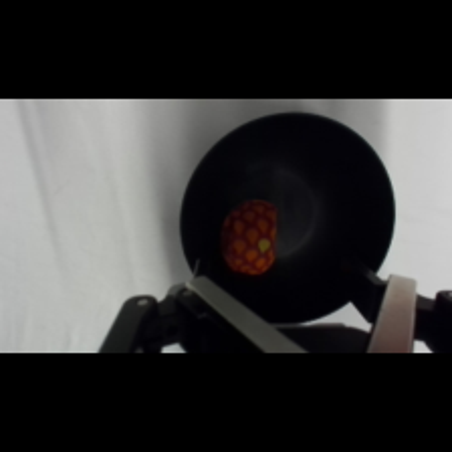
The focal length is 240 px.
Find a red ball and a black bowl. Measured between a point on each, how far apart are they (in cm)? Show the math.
Red ball: at (249, 239), depth ≈ 23.7 cm
Black bowl: at (293, 216), depth ≈ 25.2 cm
Difference across the image ≈ 5.2 cm
Depth difference = 25.2 − 23.7 = 1.5 cm
Total distance = √(difference across the image² + depth difference²) = √(5.2² + 1.5²) = 5.4 cm
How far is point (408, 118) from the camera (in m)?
0.24
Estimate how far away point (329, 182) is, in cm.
22.9
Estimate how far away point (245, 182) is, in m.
0.24
